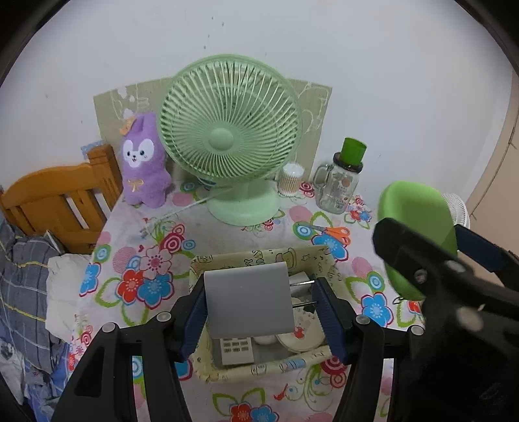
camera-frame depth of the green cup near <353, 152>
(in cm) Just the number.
36.8

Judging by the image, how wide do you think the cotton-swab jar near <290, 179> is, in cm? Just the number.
5.9

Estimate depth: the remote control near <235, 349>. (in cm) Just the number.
23.4

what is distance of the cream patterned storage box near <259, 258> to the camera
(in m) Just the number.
0.270

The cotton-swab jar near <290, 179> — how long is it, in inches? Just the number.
3.5

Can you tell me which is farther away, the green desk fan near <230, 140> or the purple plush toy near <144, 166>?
purple plush toy

